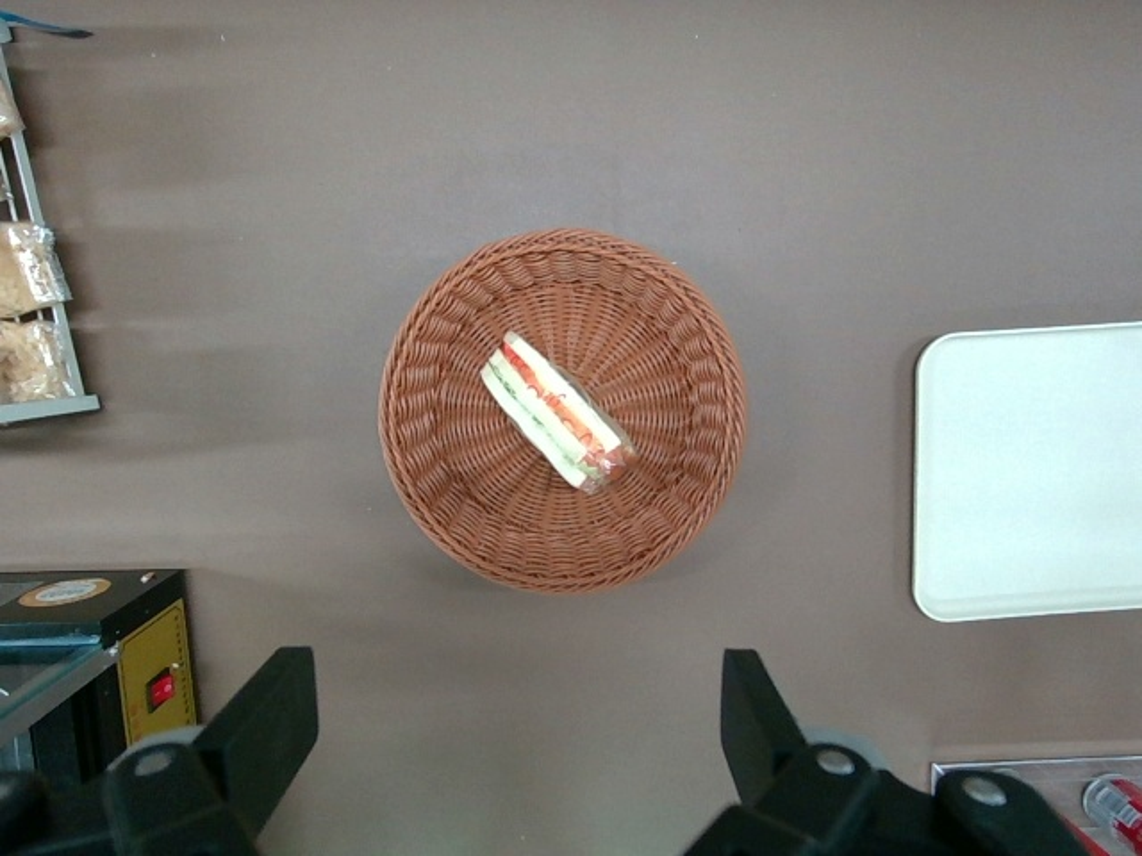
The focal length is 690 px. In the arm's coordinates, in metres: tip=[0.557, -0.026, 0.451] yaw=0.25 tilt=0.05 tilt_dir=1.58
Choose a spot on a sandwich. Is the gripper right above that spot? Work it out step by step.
Sandwich: pixel (557, 416)
Spot straight below the gripper: (551, 453)
Gap right in the image: about 0.004 m
Gap up in the image: about 0.026 m
Image right, in the arm's axes = (cos(yaw), sin(yaw)) = (cos(0.25), sin(0.25)) = (0.969, 0.247)
Image up, in the arm's axes = (-sin(yaw), cos(yaw)) = (-0.247, 0.969)
Move = gap right * image right + gap up * image up = 0.004 * (0.969, 0.247) + 0.026 * (-0.247, 0.969) = (-0.003, 0.026) m
Goal = tip + move = (0.557, -0.026) + (-0.003, 0.026) = (0.554, 0.000) m
Distance to move = sqrt((-0.003)^2 + 0.026^2) = 0.026 m
Lined up (within 0.02 m)? 0.026 >= 0.02, so no
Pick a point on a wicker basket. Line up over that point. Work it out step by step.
Wicker basket: pixel (448, 518)
Spot straight below the gripper: (551, 453)
Gap right in the image: about -0.089 m
Gap up in the image: about -0.064 m
Image right, in the arm's axes = (cos(yaw), sin(yaw)) = (cos(0.25), sin(0.25)) = (0.969, 0.247)
Image up, in the arm's axes = (-sin(yaw), cos(yaw)) = (-0.247, 0.969)
Move = gap right * image right + gap up * image up = -0.089 * (0.969, 0.247) + (-0.064) * (-0.247, 0.969) = (-0.070, -0.084) m
Goal = tip + move = (0.557, -0.026) + (-0.070, -0.084) = (0.487, -0.110) m
Distance to move = sqrt((-0.070)^2 + (-0.084)^2) = 0.109 m
Already lined up (within 0.02 m)? 0.109 >= 0.02, so no
